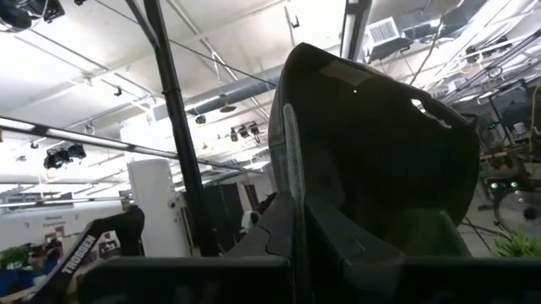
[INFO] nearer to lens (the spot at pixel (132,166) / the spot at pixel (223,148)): spot at pixel (132,166)
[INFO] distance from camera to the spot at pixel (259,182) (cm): 498
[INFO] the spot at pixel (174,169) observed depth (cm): 437
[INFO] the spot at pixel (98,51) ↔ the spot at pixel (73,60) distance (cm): 27
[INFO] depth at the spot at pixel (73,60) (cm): 272
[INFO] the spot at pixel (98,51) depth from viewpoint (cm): 272
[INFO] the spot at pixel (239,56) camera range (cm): 340
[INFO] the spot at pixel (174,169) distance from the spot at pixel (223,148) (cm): 94
